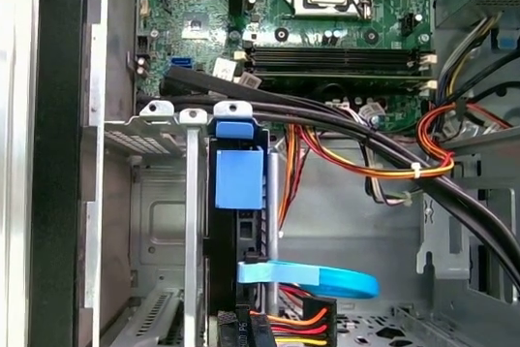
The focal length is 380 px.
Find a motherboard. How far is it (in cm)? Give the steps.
Position in the image: (327, 20)
Opposite edges: (137, 35), (430, 35)
Size in the image = 430 - 137 = 293 px
Physical size: about 24.4 cm
Depth = focal length * physical size / size in the image = 380 * 24.4 / 293 = 31.6 cm
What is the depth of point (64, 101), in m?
0.16
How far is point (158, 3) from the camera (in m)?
0.32
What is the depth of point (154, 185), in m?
0.33
